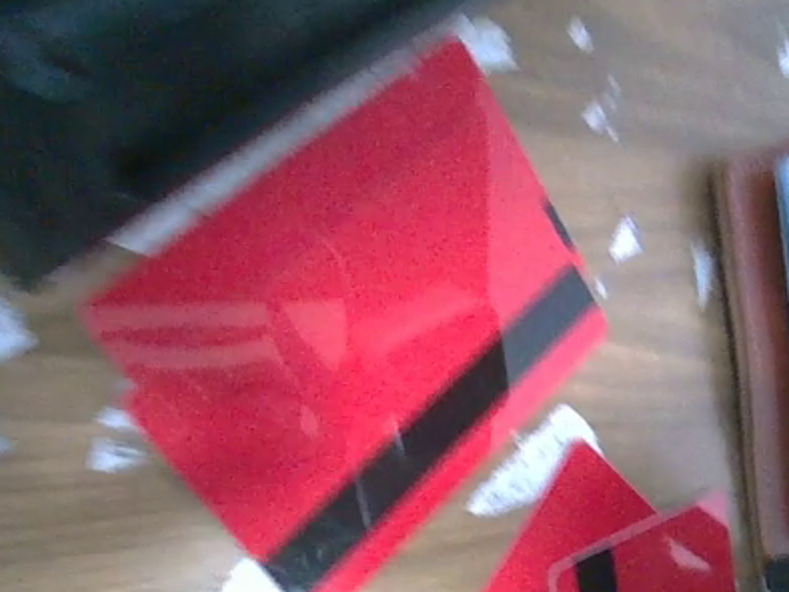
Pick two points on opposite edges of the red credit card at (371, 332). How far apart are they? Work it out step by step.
Real size ~ 6.5 cm
Opposite edges: (260, 179), (470, 469)
Size in the image = sqrt((470 - 260)**2 + (469 - 179)**2) = 358 px
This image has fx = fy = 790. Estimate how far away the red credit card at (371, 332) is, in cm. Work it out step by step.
Distance from the camera = focal length * real size / size in the image = 790 * 6.5 / 358 = 14.3 cm
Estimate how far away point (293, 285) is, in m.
0.132
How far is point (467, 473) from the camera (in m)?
0.150
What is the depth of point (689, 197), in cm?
17.4
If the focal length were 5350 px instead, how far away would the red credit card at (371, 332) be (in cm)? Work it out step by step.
Distance from the camera = focal length * real size / size in the image = 5350 * 6.5 / 358 = 97.1 cm
